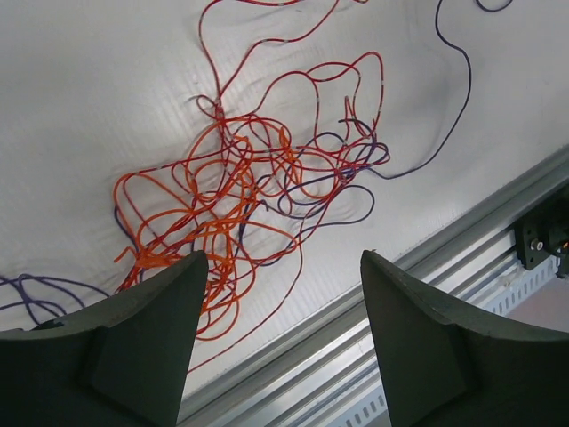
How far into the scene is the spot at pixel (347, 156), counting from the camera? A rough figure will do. 0.28 meters.
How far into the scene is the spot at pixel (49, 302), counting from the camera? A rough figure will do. 0.23 meters.
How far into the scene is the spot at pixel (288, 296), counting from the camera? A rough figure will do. 0.30 meters.
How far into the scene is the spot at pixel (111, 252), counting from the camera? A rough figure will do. 0.24 meters.
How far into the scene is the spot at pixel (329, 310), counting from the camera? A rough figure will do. 0.32 meters.
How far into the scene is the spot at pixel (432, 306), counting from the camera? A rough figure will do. 0.09 meters.
